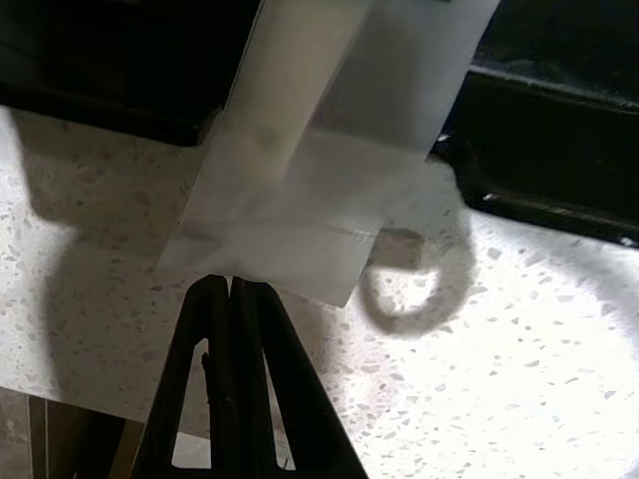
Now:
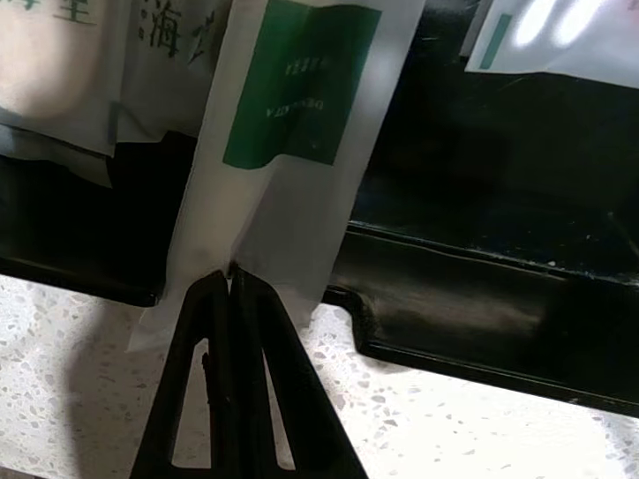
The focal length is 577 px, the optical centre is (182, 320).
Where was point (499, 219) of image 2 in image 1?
[638, 49]
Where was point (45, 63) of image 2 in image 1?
out of view
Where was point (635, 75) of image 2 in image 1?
out of view
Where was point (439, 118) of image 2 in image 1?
out of view
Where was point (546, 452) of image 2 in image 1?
[622, 362]
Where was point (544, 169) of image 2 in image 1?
out of view
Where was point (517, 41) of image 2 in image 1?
out of view
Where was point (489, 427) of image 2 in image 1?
[560, 334]
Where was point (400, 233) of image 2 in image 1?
[499, 75]
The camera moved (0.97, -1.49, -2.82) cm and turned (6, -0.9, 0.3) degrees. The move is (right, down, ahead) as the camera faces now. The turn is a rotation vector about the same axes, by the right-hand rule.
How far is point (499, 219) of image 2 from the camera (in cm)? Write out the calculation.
Same point in image 1: (638, 49)
Lens distortion: small
Without the rotation = (638, 49) rotated by (-6, 0.9, -0.3) degrees = (632, 114)
Disparity in x = 632 - 499 = 133 px
Pixels from centre = 632 - 182 = 450 px
Depth = (focal length × move right - pixels from centre × move ahead) / disparity = (577 × 0.97 - 450 × (-2.82)) / 133 = (559.69 - (-1269)) / 133 = 1828.69 / 133 = 13.7 cm
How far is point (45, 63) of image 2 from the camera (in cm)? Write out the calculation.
Same point in image 1: out of view, so can't triangulate
Estimated depth ≈ 11.7 cm
